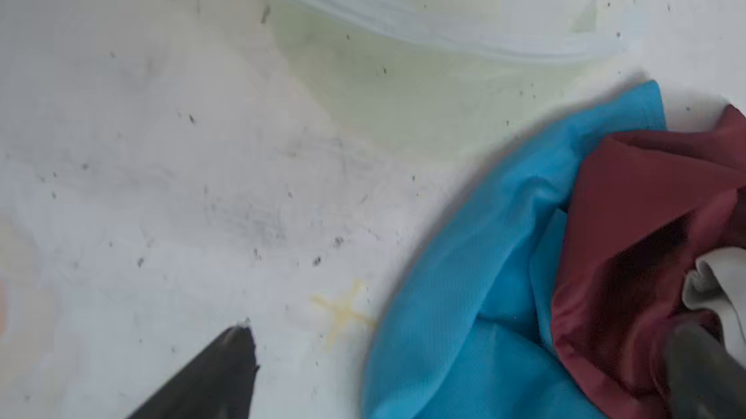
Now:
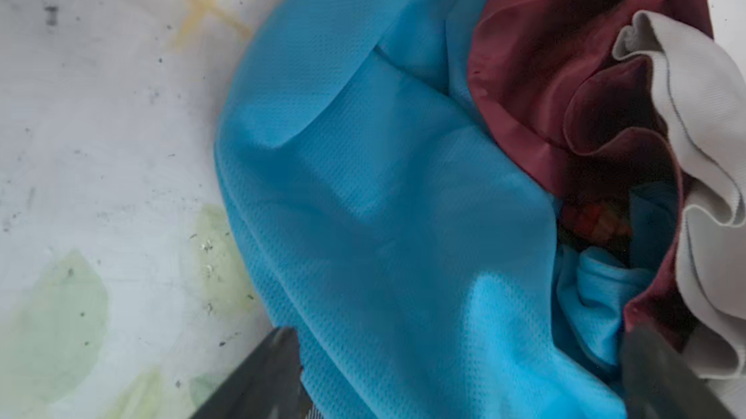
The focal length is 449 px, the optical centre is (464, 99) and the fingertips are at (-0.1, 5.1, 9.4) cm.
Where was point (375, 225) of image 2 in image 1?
out of view
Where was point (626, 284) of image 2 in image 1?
out of view
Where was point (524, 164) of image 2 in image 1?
[618, 418]
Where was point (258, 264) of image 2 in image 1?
out of view
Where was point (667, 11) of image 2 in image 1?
[731, 235]
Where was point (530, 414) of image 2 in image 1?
out of view
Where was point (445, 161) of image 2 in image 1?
out of view
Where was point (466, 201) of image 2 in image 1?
out of view
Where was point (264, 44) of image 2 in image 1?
[387, 333]
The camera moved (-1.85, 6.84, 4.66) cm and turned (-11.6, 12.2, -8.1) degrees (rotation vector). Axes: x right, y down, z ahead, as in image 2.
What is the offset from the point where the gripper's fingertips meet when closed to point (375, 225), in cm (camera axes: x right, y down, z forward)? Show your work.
Match in image 1: out of view, so can't triangulate
Depth by eye: about 16.4 cm
Right of the camera: about -3.2 cm
Down from the camera: about 4.3 cm
From the fingertips = (right, down, depth) - fingertips = (-3.2, 4.3, 16.4) - (-0.1, 5.1, 9.4) = (-3.1, -0.8, 7.0) cm
Would the fingertips close on that exact spot? no
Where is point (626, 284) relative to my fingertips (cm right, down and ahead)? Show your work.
Match in image 1: out of view, so can't triangulate
Depth by eye: about 15.7 cm
Right of the camera: about 5.7 cm
Down from the camera: about 6.1 cm
From the fingertips = (right, down, depth) - fingertips = (5.7, 6.1, 15.7) - (-0.1, 5.1, 9.4) = (5.8, 1.0, 6.3) cm
Would the fingertips close on that exact spot? no
